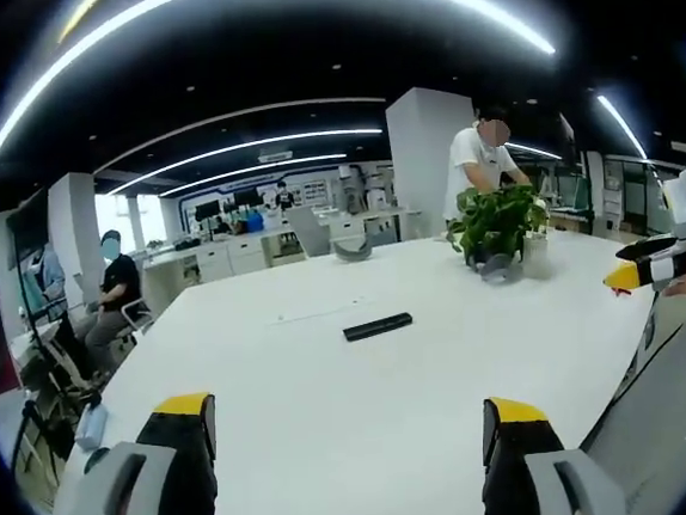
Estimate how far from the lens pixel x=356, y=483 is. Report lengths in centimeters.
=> 19.0
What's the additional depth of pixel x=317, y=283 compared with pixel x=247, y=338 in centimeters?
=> 32.3
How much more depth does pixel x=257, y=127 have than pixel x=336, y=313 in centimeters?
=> 314.7
